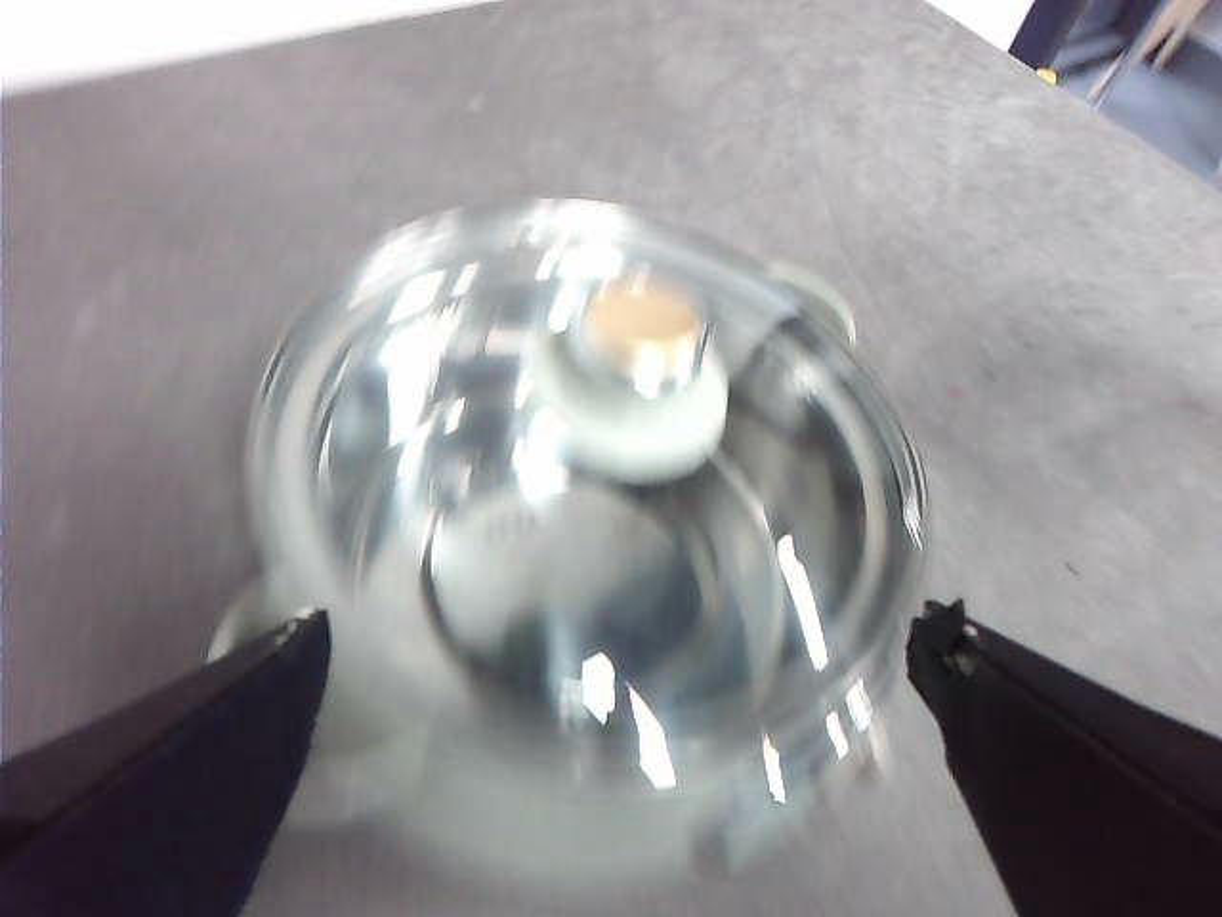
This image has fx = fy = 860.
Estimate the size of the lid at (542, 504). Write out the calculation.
Real size ≈ 24.3 cm
Opposite edges: (256, 514), (922, 492)
Size in the image = √((922 - 256)² + (514 - 492)²) = 666 px
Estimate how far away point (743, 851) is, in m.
0.377
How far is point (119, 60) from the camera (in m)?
0.634
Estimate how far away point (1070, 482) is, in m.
0.549
